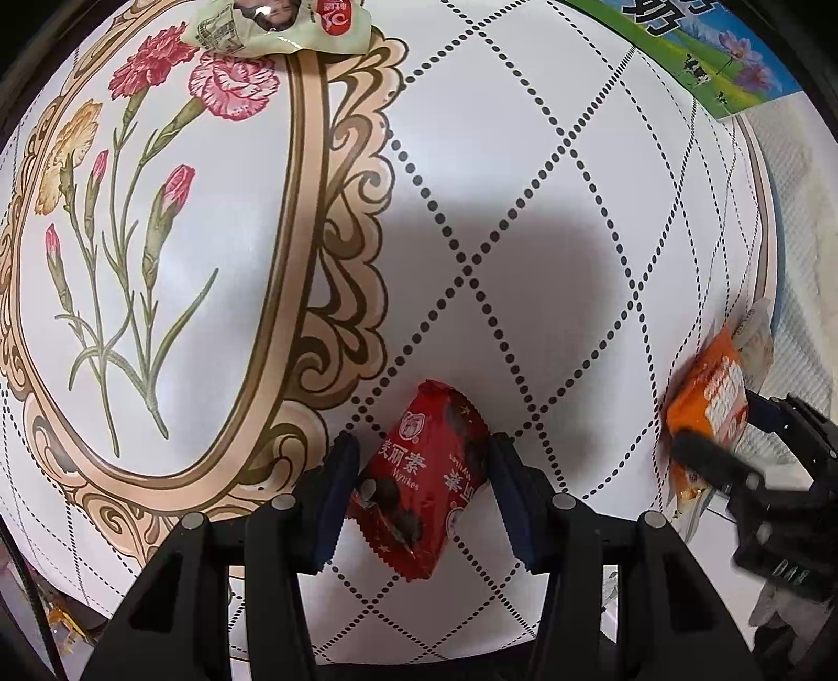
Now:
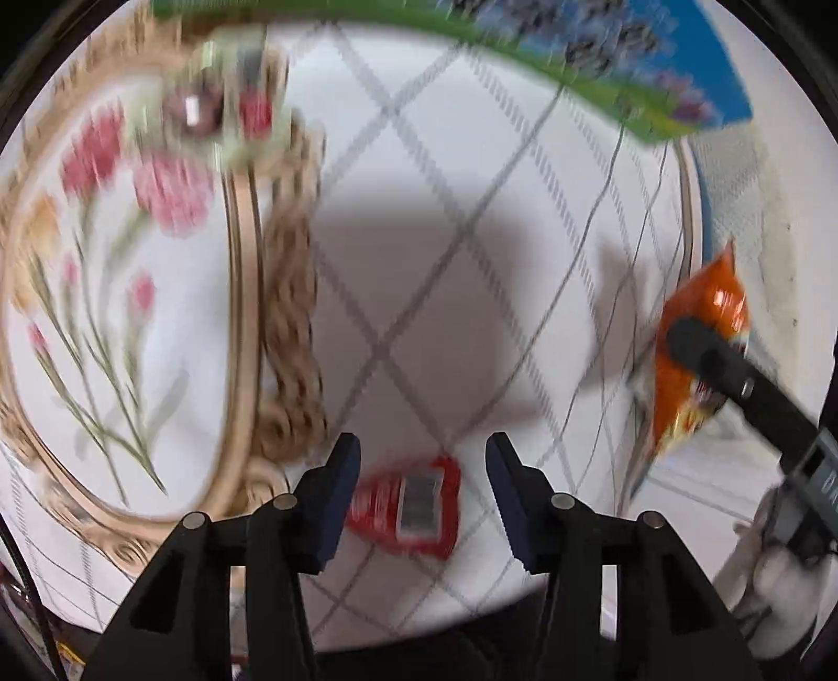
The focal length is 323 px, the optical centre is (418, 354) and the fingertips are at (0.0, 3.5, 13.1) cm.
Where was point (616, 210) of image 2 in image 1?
[704, 168]
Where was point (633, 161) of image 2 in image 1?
[709, 125]
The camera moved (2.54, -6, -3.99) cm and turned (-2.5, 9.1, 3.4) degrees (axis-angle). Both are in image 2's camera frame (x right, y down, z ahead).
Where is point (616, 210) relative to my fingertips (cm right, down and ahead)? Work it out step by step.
In image 1: (704, 168)
Lens distortion: too large to triangulate
Depth ≈ 16.2 cm
Right of the camera ≈ 12.6 cm
Down from the camera ≈ -9.2 cm
From the fingertips = (right, down, depth) - fingertips = (12.6, -9.2, 16.2) - (0.0, 3.5, 13.1) = (12.6, -12.7, 3.1) cm
Would the fingertips close on that exact spot? no
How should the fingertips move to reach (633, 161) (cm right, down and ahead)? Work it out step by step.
In image 1: (709, 125)
Lens distortion: too large to triangulate
Depth ≈ 16.3 cm
Right of the camera ≈ 15.6 cm
Down from the camera ≈ -14.1 cm
From the fingertips = (right, down, depth) - fingertips = (15.6, -14.1, 16.3) - (0.0, 3.5, 13.1) = (15.6, -17.6, 3.2) cm
Would the fingertips close on that exact spot? no
